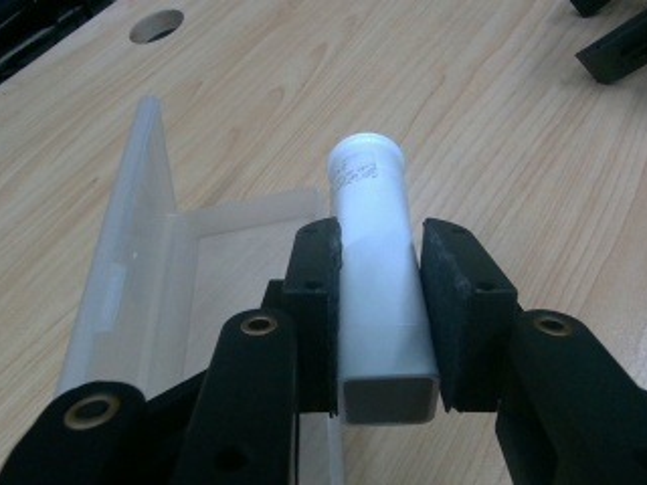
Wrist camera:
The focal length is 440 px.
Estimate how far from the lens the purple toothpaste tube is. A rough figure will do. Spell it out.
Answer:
not visible
camera to point [589, 35] longer than camera to the white tube?
Answer:
yes
Work out how far point [395, 73] is from point [314, 176]. A rough figure will do. Spell it out.
Answer:
four inches
Point [496, 403] is how far from the camera? A rough figure will do. Spell it out.
Answer:
three inches
